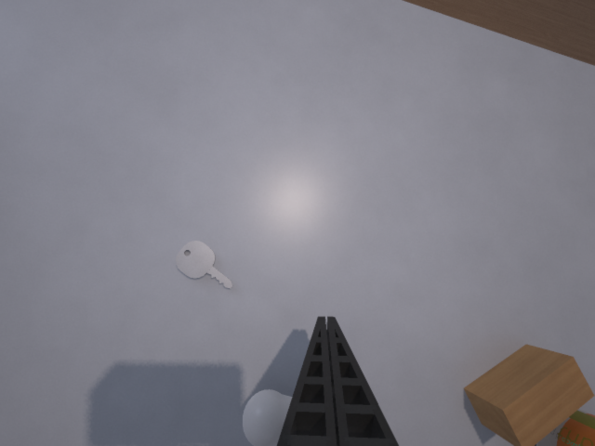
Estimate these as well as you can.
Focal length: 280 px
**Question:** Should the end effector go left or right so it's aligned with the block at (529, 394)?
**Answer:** right

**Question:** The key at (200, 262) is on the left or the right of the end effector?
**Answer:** left

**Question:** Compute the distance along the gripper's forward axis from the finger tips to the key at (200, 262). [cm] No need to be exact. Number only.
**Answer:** 4

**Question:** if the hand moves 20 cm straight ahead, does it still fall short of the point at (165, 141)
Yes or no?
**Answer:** No

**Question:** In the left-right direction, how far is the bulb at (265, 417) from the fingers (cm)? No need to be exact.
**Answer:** left by 3

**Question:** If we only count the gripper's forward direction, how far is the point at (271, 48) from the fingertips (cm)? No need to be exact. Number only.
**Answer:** 15

